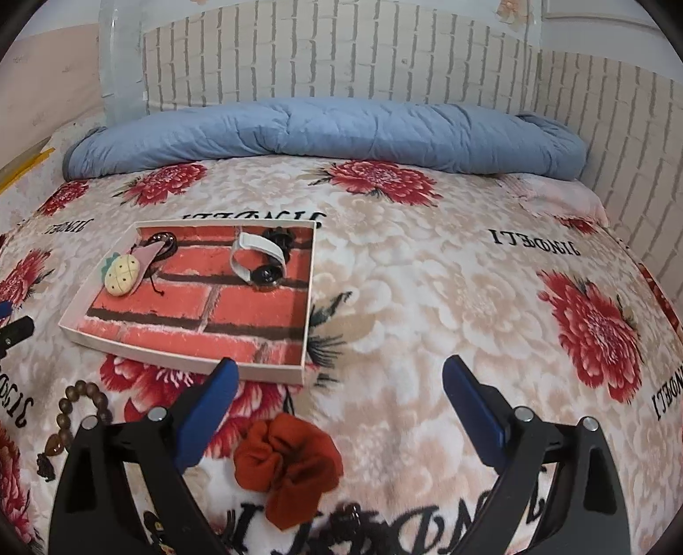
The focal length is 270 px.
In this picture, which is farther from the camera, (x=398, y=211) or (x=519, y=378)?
(x=398, y=211)

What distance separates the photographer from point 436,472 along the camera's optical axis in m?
0.173

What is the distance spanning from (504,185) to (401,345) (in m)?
0.681

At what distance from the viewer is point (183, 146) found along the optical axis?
647 millimetres

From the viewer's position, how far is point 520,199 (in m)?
0.615

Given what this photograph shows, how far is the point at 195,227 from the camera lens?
1.264ft

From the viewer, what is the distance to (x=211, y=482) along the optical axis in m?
0.157

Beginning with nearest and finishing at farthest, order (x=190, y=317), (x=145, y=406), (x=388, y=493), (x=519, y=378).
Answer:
(x=388, y=493) → (x=145, y=406) → (x=519, y=378) → (x=190, y=317)

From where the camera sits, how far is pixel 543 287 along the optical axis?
35.8cm

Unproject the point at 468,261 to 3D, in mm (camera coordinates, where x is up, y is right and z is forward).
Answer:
(25, 197, 389)

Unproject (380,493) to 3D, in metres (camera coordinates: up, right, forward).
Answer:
(-0.172, 0.032, 0.164)

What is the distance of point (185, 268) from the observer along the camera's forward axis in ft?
1.112

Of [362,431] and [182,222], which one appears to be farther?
[182,222]

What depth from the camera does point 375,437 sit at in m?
0.203

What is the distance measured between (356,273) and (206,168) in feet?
1.907

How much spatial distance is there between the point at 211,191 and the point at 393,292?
1.482ft

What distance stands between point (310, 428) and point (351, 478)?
6.0cm

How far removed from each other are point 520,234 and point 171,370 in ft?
2.085

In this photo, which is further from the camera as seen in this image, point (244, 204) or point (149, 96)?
point (149, 96)

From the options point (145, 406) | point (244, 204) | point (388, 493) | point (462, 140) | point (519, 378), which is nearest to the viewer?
point (388, 493)

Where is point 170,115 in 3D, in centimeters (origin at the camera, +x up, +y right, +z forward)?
(60.2, -62.6, 71.9)

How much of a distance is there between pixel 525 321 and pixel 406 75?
1050 millimetres

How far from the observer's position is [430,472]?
0.174 meters
